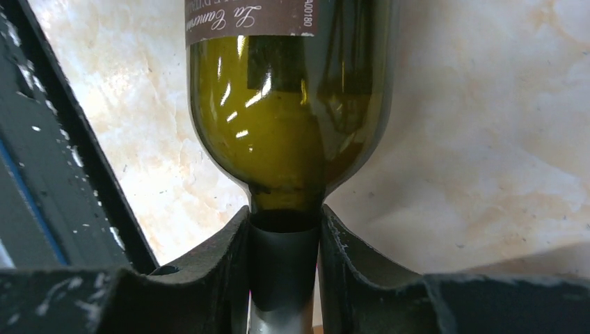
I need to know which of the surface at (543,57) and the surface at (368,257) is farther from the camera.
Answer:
The surface at (543,57)
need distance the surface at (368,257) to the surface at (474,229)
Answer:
9.7 centimetres
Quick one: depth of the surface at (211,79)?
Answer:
9.4 centimetres
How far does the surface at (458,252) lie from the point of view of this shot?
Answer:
15.0 centimetres
